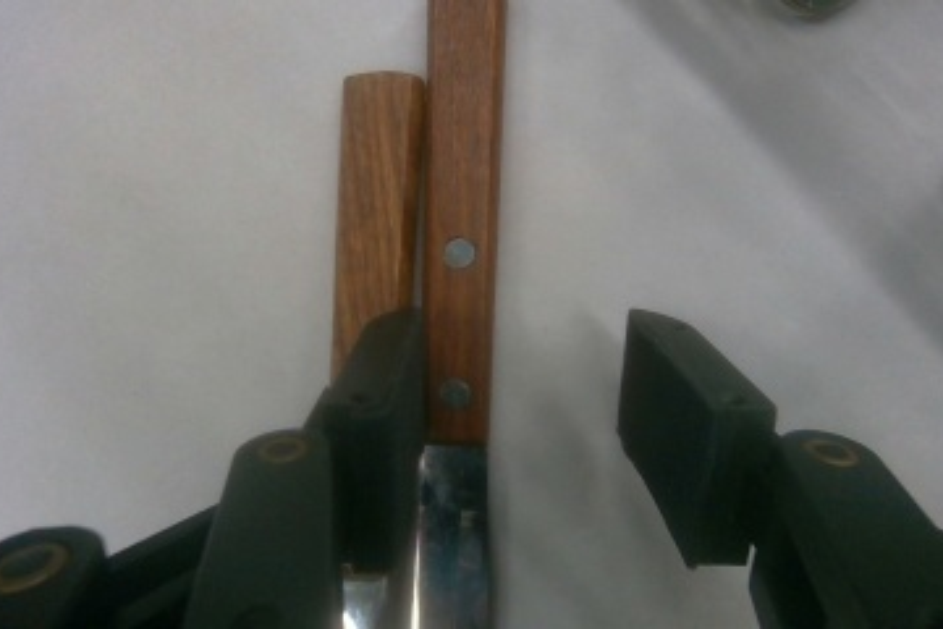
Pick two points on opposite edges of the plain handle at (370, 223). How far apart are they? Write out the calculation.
True span ≈ 1.5 cm
Opposite edges: (339, 222), (415, 226)
Apparent span = sqrt((415 - 339)^2 + (226 - 222)^2) = 76 px
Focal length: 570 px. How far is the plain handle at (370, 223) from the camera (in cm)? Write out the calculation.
Depth = focal length * true span / apparent span = 570 * 1.5 / 76 = 11.2 cm
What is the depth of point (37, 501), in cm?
12.1
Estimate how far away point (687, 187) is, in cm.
11.8
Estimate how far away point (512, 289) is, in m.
0.118
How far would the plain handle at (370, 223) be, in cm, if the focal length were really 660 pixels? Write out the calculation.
Depth = focal length * true span / apparent span = 660 * 1.5 / 76 = 13.0 cm
